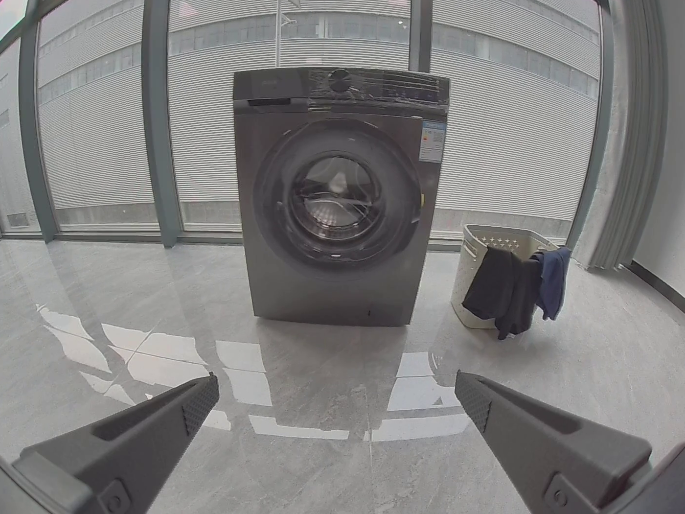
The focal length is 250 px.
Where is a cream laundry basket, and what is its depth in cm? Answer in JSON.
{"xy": [519, 242], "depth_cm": 97.2}
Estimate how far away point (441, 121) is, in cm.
60.5
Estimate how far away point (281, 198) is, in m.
0.733
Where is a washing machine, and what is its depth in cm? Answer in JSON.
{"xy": [339, 150], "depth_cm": 66.3}
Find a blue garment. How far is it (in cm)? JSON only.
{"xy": [555, 263], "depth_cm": 70.9}
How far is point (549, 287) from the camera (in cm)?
72.4
